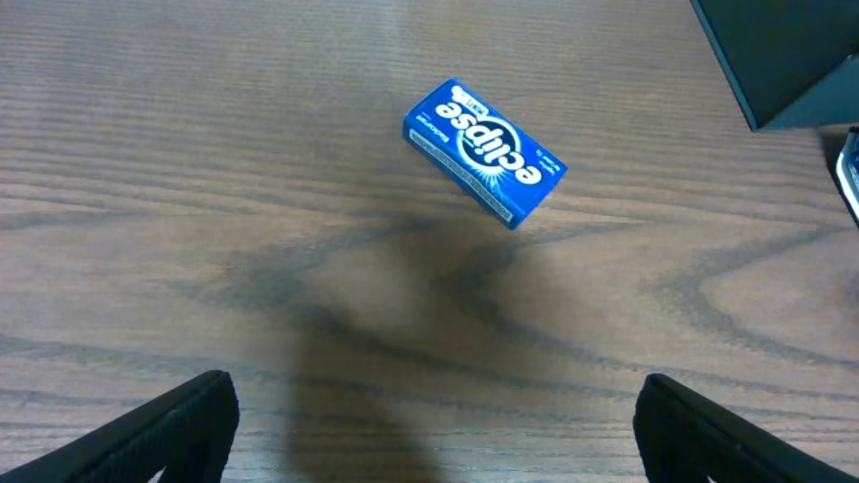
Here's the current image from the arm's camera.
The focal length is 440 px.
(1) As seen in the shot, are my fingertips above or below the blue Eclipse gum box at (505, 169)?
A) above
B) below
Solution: B
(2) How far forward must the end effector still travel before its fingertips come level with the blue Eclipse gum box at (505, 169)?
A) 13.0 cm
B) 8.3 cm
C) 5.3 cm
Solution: A
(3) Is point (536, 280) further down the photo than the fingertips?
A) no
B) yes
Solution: A
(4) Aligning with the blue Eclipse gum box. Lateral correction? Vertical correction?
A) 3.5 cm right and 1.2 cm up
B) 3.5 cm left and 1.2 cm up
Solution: A
